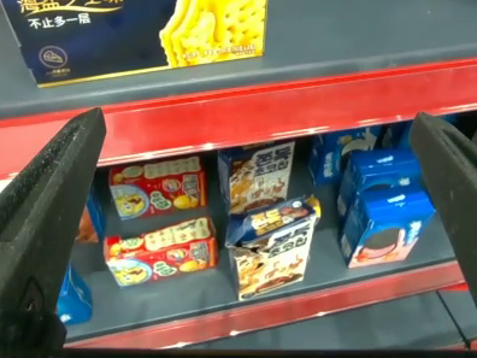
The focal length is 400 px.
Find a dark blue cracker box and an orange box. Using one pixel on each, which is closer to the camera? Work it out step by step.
Dark blue cracker box: pixel (121, 6), depth ~ 23.3 cm
Orange box: pixel (171, 251), depth ~ 54.6 cm
Compare the depths: 23.3 < 54.6
Answer: dark blue cracker box
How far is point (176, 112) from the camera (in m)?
0.255
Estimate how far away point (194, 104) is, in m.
0.255
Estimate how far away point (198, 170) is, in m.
0.619
